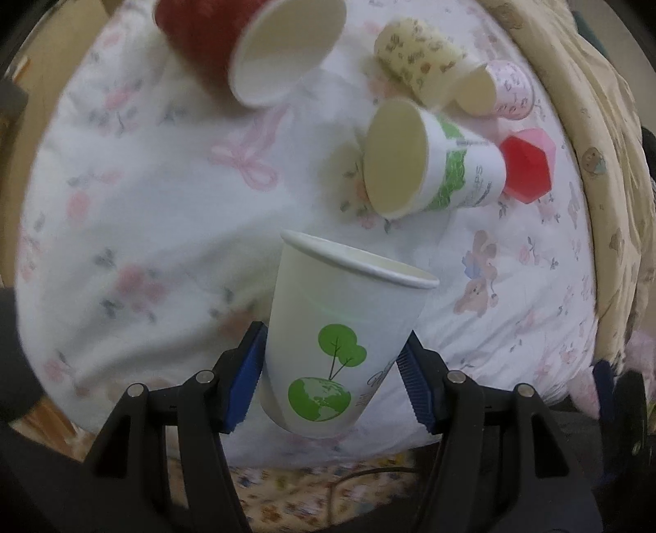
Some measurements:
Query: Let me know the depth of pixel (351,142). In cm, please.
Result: The depth is 15 cm.
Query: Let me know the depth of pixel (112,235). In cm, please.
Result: The depth is 10 cm.
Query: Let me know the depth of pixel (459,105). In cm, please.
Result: The depth is 18 cm.
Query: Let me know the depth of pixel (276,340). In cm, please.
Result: The depth is 9 cm.
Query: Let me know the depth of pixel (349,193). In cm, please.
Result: The depth is 16 cm.
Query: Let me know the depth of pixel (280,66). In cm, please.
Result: The depth is 13 cm.
